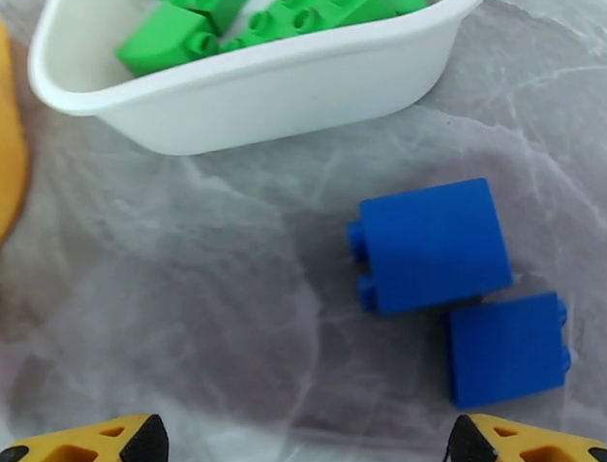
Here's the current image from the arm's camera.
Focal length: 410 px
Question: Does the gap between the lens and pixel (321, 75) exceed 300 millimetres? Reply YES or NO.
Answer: NO

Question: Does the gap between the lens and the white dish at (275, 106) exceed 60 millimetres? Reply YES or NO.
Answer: YES

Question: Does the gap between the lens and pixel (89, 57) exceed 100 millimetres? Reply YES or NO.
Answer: YES

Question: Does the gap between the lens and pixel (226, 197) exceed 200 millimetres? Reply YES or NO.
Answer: NO

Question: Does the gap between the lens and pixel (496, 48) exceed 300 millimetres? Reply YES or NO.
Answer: NO

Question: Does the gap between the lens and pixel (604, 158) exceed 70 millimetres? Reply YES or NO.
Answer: YES

